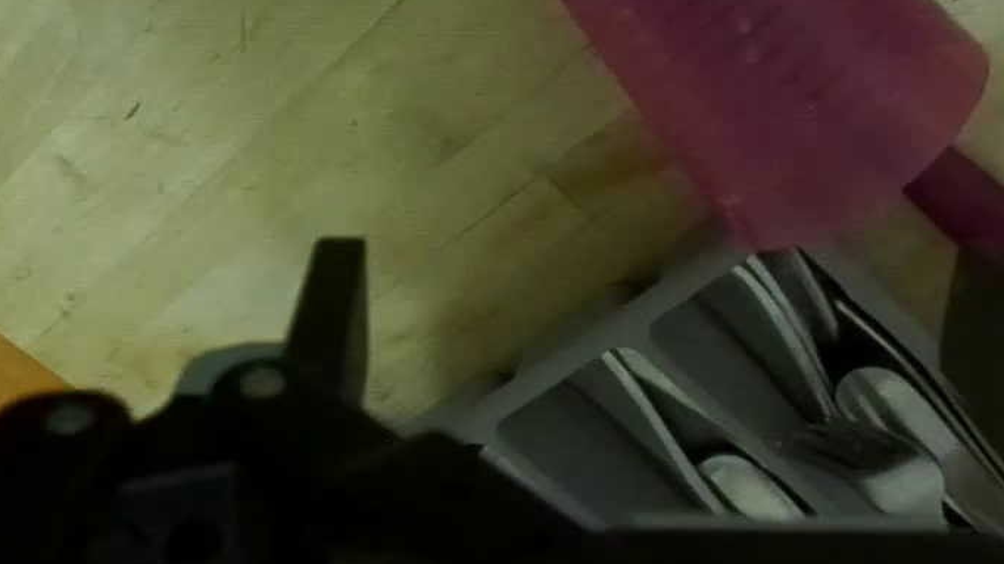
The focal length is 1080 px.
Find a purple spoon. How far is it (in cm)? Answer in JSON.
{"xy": [970, 203], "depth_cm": 31.2}
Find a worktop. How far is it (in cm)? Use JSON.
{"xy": [205, 12], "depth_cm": 32.4}
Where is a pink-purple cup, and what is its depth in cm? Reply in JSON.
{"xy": [773, 40], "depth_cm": 23.4}
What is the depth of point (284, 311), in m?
0.38
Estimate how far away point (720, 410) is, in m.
0.32
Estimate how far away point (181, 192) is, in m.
0.36
